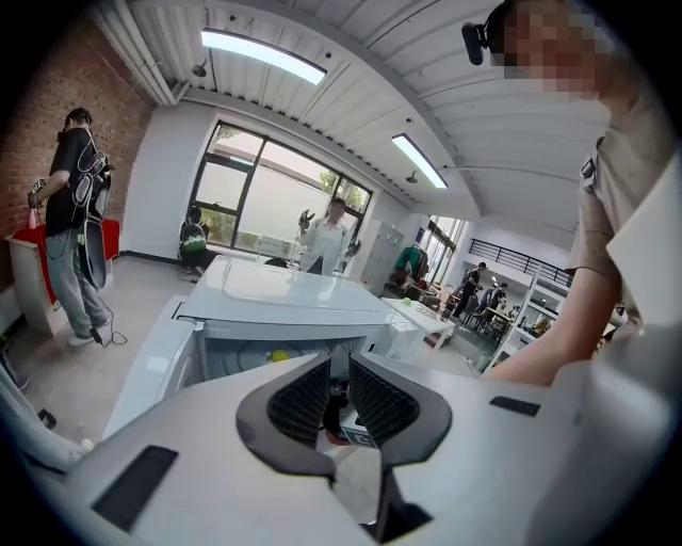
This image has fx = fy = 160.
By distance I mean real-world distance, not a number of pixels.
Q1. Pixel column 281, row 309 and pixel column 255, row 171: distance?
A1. 323.4cm

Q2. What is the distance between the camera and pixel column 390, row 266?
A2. 389.8cm

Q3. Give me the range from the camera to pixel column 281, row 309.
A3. 24.0cm

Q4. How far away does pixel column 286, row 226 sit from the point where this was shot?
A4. 309.3cm

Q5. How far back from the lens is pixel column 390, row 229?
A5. 347.0cm

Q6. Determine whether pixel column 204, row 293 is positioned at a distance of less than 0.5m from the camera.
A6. yes

